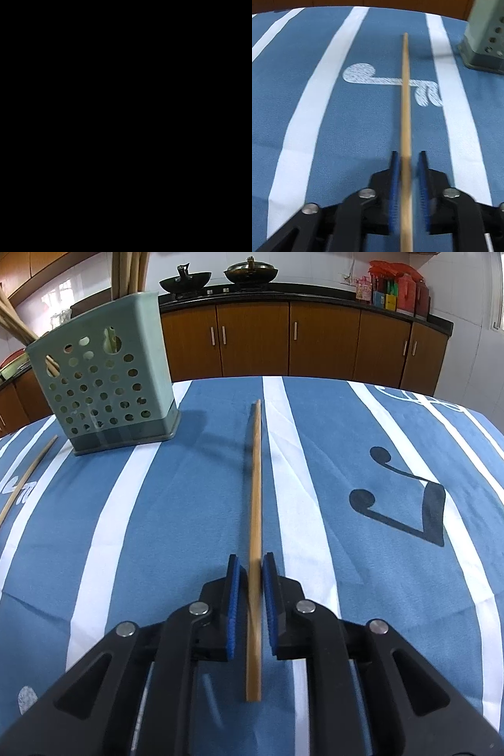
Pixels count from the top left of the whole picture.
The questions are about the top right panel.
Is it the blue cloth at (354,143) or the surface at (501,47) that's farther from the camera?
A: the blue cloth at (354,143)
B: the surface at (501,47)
B
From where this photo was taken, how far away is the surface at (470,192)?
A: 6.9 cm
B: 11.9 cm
B
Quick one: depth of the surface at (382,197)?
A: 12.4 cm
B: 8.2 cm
B
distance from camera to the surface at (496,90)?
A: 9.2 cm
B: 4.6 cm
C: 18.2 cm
C
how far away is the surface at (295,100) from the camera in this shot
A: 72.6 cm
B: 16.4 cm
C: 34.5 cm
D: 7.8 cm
B
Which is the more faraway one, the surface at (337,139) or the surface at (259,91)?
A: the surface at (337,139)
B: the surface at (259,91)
B
